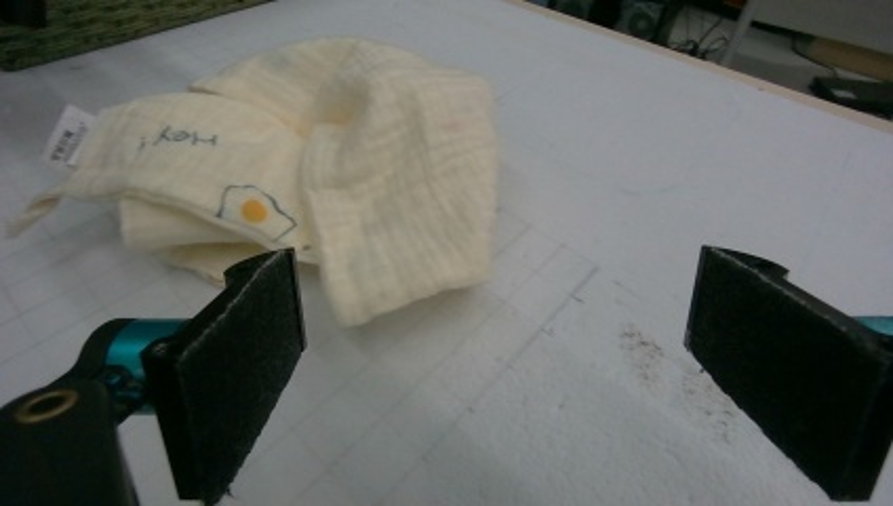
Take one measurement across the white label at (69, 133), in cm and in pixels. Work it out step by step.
Real size ~ 2.5 cm
Edge pixels: (57, 161), (79, 111)
Size in the image = sqrt((79 - 57)**2 + (161 - 111)**2) = 55 px
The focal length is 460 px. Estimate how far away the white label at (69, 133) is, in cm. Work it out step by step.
Depth = focal length * real size / size in the image = 460 * 2.5 / 55 = 20.9 cm
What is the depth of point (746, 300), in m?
0.081
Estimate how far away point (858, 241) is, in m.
0.238
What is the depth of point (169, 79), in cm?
32.3
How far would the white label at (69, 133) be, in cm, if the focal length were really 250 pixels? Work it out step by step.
Depth = focal length * real size / size in the image = 250 * 2.5 / 55 = 11.4 cm
